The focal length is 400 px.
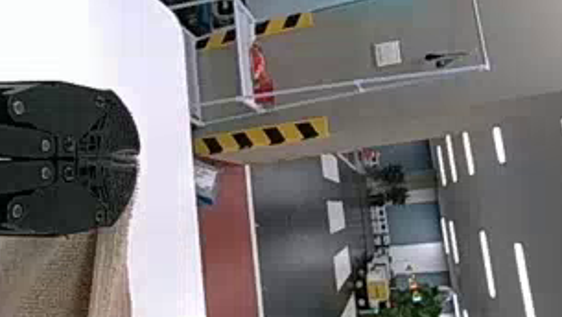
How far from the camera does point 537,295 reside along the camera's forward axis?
5287mm

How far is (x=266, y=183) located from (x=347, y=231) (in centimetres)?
511.4

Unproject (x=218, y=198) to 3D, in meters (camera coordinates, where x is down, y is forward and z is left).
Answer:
(0.266, 2.664, 0.420)

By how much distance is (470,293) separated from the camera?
401.41 inches

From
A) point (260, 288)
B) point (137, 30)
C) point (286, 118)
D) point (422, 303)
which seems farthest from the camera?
point (422, 303)

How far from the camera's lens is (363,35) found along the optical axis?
2.145 m

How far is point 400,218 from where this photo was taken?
47.350 ft

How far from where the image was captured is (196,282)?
1.898ft

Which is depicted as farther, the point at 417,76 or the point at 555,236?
the point at 555,236

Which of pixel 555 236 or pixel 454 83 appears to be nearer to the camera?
pixel 454 83

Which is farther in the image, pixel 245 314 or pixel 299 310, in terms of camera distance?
pixel 299 310

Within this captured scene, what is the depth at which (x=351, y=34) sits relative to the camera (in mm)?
2165

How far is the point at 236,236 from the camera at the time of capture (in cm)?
287.4

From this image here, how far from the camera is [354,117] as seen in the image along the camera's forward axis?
6.906 feet

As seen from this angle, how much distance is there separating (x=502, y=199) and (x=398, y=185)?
8.248 meters

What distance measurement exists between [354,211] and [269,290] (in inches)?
287.51

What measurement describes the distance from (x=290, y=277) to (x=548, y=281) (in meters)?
3.209

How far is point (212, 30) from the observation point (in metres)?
2.414

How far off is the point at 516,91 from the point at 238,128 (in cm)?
141.4

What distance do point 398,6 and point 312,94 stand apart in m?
0.650

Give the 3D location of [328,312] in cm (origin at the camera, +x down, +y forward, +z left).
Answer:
(215.2, 557.5, -66.6)

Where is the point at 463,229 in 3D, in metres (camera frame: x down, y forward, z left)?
(1.784, 10.062, -4.569)

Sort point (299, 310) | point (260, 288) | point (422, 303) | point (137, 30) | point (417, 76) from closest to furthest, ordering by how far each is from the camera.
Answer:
point (137, 30) → point (417, 76) → point (260, 288) → point (299, 310) → point (422, 303)
